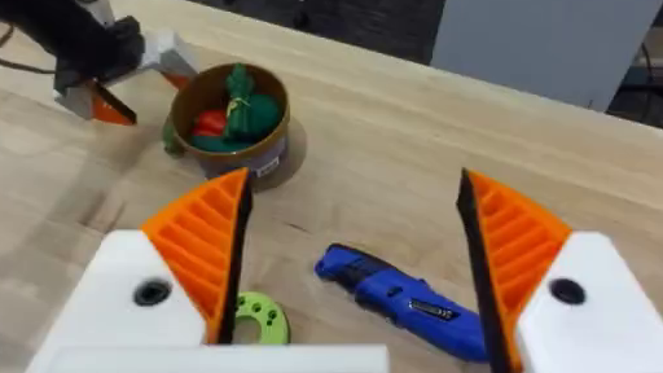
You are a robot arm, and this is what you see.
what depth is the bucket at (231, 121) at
Its depth is about 21.8 inches.
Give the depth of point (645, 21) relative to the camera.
It's roughly 52.5 inches from the lens.
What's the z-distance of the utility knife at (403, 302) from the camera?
The utility knife at (403, 302) sits about 19.6 inches away.
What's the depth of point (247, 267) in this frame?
The camera is 22.2 inches from point (247, 267).
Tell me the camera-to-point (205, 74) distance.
22.4 inches, roughly.
